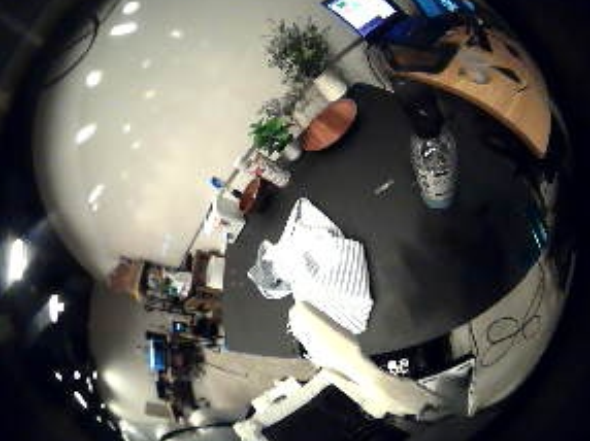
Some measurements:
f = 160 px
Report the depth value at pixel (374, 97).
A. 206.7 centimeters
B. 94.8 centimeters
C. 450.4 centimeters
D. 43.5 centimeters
D. 43.5 centimeters
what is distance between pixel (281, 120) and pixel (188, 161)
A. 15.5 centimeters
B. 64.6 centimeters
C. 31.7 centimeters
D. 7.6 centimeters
B. 64.6 centimeters
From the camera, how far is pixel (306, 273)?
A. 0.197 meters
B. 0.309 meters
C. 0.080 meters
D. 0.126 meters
B. 0.309 meters
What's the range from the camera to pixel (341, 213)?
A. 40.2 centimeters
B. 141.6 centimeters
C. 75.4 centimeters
A. 40.2 centimeters
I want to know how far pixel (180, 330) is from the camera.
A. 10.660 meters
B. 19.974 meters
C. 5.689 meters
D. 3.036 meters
D. 3.036 meters
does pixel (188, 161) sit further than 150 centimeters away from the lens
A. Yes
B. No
B. No
